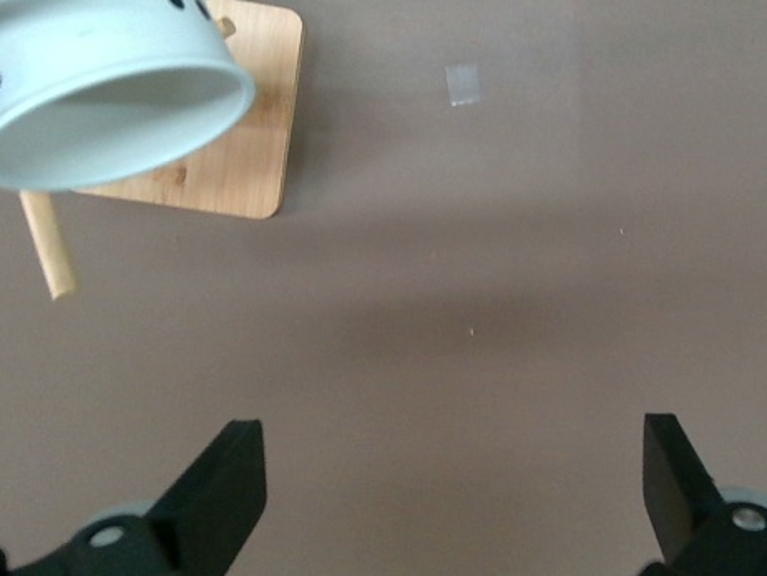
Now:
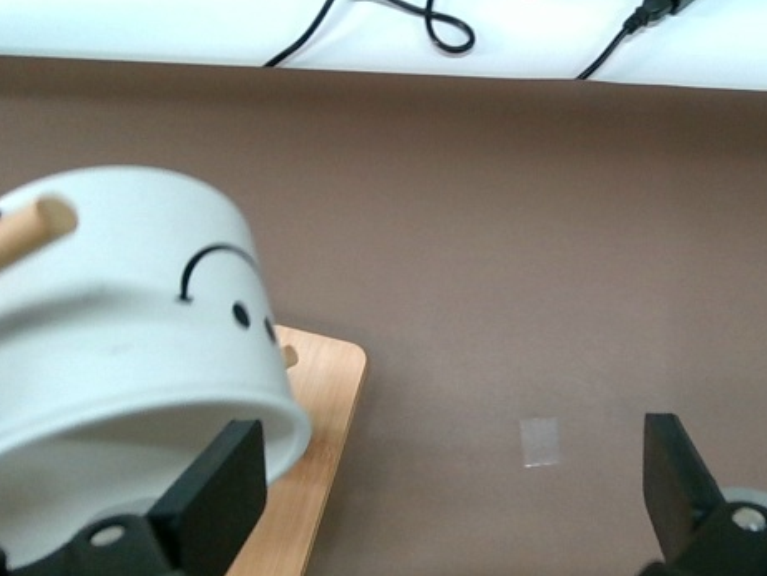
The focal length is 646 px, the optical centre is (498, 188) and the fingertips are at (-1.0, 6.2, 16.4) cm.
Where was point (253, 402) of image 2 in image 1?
[203, 67]
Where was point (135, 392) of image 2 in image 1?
[108, 65]
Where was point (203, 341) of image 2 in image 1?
[149, 22]
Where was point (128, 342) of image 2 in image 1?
[89, 27]
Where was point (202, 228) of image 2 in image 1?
out of view
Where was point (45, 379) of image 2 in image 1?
[36, 58]
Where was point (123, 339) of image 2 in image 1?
[84, 25]
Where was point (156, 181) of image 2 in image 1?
out of view
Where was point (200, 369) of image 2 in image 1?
[153, 44]
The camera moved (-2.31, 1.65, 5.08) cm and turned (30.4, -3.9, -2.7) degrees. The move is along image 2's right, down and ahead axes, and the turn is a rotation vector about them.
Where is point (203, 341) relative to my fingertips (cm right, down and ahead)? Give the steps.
Match in image 1: (149, 22)
Lens distortion: small, but the point shifts too little to triangulate reliably
Depth by eye ≈ 16.8 cm
Right of the camera = (x - centre x) × depth / focal length = (203 - 498) × 16.8 / 646 = -7.7 cm
Down from the camera = (y - centre y) × depth / focal length = (341 - 188) × 16.8 / 646 = 4.0 cm
From the fingertips = (right, down, depth) - fingertips = (-7.7, 4.0, 16.8) - (-1.0, 6.2, 16.4) = (-6.7, -2.2, 0.4) cm
Would the fingertips close on that exact spot? no
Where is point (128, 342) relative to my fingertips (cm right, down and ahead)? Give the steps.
Match in image 1: (89, 27)
Lens distortion: small
With the camera's turn undone = (89, 27) rotated by (-30.4, 3.9, 2.7) degrees = (147, 360)
Disparity in x = 147 - 128 = 19 px
Pixels from centre = 147 - 498 = -351 px
Depth = (focal length × move right - pixels from centre × move ahead) / disparity = (646 × (-2.31) - (-351) × 5.08) / 19 = (-1492.26 - (-1783.08)) / 19 = 290.82 / 19 = 15.3 cm
Right of the camera = (x - centre x) × depth / focal length = (128 - 498) × 15.3 / 646 = -8.8 cm
Down from the camera = (y - centre y) × depth / focal length = (342 - 188) × 15.3 / 646 = 3.6 cm
From the fingertips = (right, down, depth) - fingertips = (-8.8, 3.6, 15.3) - (-1.0, 6.2, 16.4) = (-7.8, -2.6, -1.1) cm
Would the fingertips close on that exact spot? no
